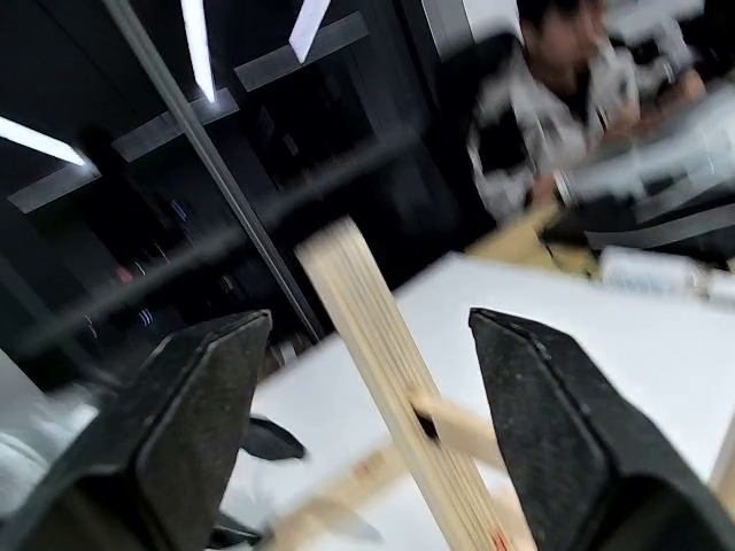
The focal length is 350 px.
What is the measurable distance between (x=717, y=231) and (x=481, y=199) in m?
0.59

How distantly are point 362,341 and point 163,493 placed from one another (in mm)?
112

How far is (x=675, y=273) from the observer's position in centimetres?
36.9

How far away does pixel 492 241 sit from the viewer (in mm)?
743

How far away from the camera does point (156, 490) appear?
0.05 m

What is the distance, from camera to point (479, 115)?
0.96 metres

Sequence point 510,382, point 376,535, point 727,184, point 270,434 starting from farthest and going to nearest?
1. point 727,184
2. point 376,535
3. point 270,434
4. point 510,382

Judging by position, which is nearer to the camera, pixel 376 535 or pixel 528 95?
pixel 376 535

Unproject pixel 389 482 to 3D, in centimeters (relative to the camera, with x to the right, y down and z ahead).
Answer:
(2.1, 16.5, 30.9)

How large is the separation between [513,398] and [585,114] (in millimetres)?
1126

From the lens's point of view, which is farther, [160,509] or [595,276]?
[595,276]

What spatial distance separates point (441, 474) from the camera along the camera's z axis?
0.604ft

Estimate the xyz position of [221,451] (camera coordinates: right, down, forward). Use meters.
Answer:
(-0.030, 0.032, 0.072)

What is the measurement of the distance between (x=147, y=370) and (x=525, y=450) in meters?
0.07

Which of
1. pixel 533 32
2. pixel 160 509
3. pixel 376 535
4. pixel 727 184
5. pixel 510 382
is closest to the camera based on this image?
pixel 160 509

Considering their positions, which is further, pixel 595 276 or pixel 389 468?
pixel 595 276

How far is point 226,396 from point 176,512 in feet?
0.07

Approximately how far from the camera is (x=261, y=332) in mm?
92

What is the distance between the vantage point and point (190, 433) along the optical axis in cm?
6.1

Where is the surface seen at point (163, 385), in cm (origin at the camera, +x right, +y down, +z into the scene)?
(-3.5, 1.5, 6.0)

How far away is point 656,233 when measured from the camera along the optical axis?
0.46 metres

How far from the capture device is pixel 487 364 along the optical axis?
8.9 centimetres

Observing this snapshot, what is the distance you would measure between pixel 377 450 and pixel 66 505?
0.33m
